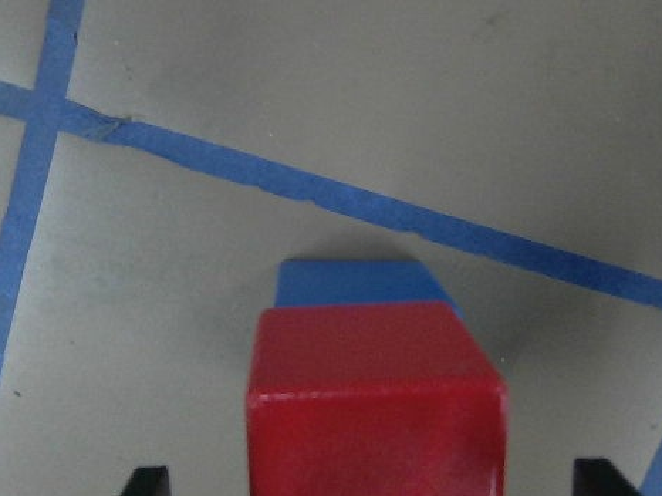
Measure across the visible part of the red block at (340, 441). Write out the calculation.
Actual span ~ 4.8 cm
Opposite edges: (249, 441), (505, 441)
Span in pixels = 505 - 249 = 256 px
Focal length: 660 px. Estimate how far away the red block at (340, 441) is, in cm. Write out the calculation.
Depth = focal length * actual span / span in pixels = 660 * 4.8 / 256 = 12.4 cm
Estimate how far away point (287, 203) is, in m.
0.212
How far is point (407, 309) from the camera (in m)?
0.164
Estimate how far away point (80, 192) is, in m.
0.209
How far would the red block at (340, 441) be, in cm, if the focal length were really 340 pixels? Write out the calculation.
Depth = focal length * actual span / span in pixels = 340 * 4.8 / 256 = 6.4 cm
